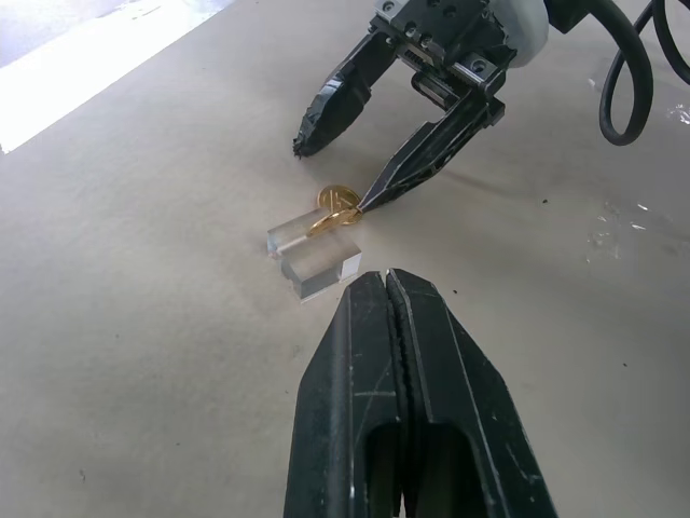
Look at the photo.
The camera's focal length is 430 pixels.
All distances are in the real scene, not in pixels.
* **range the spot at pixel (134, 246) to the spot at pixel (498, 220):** 16.8 cm.
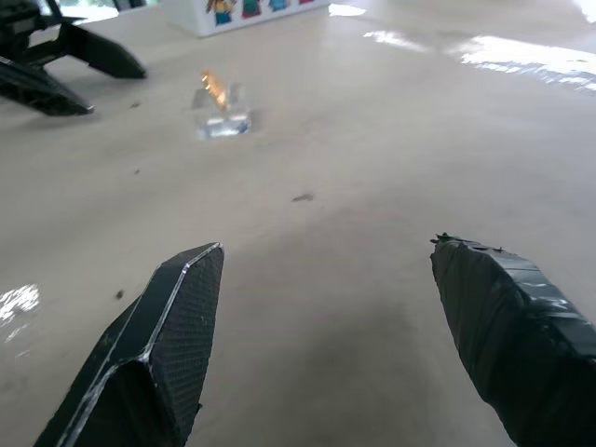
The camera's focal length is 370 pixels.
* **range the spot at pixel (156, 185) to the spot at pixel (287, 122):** 8.3 cm.
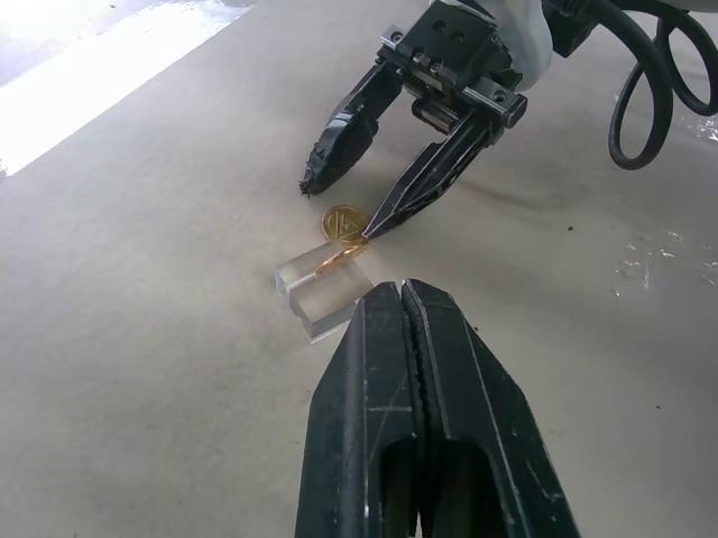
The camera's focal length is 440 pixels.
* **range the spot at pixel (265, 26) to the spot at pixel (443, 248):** 20.2 cm.
